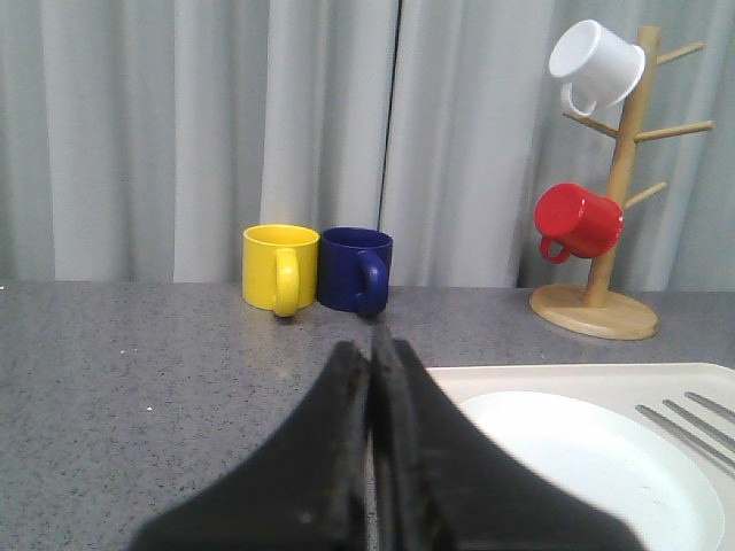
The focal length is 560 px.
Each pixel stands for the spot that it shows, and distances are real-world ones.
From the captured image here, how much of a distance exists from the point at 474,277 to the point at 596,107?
26.8 cm

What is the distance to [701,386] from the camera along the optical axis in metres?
0.555

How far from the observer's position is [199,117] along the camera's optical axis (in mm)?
655

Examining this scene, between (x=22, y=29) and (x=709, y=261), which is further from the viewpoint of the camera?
(x=709, y=261)

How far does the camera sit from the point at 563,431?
451 millimetres

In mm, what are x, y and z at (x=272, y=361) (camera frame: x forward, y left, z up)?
(532, 90, -105)

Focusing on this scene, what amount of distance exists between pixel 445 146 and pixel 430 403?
0.648 meters

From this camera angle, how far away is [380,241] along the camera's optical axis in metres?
0.697

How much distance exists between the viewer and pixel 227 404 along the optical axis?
458mm

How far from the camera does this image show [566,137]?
743 mm

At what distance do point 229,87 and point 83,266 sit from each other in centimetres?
27.9

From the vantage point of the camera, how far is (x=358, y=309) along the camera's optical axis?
0.641 metres

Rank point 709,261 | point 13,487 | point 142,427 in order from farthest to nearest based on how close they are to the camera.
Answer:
point 709,261
point 142,427
point 13,487

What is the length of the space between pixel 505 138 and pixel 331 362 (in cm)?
65.1

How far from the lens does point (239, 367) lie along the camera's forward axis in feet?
1.690

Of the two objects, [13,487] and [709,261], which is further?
[709,261]

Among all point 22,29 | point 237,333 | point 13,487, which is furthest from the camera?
point 22,29

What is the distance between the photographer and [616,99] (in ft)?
1.952

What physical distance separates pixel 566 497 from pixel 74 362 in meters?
0.529

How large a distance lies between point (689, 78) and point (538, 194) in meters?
0.246

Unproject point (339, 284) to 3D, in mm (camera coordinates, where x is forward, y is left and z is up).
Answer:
(647, 34, -39)

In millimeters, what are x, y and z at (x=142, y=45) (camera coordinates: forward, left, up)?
(653, 259, 235)

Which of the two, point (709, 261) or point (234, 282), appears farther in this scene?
point (709, 261)
